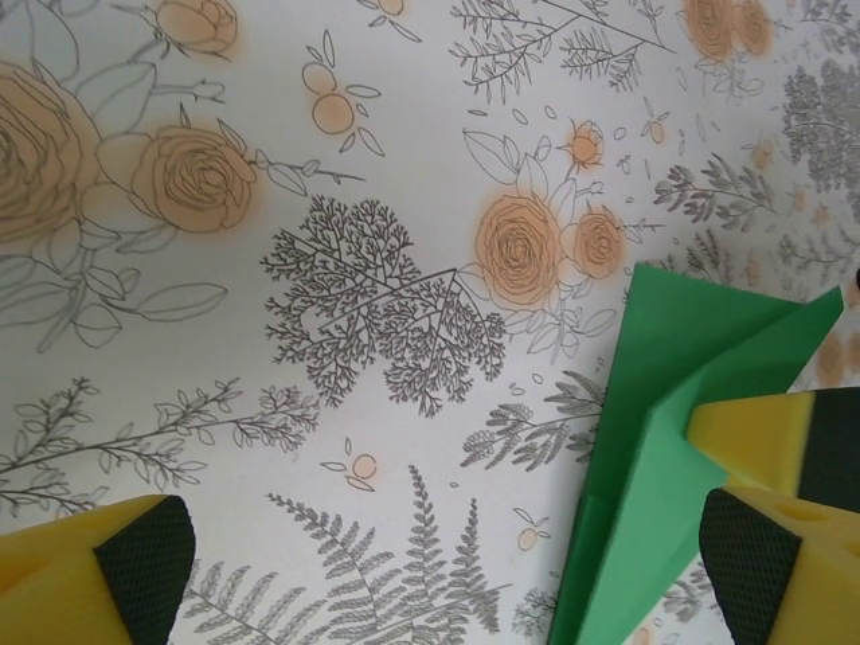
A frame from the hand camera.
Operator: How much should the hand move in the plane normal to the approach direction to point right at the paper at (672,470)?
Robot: It's 0.086 m right and 0.062 m down.
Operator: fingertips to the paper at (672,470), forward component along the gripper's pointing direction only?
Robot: That'd be 0.081 m.
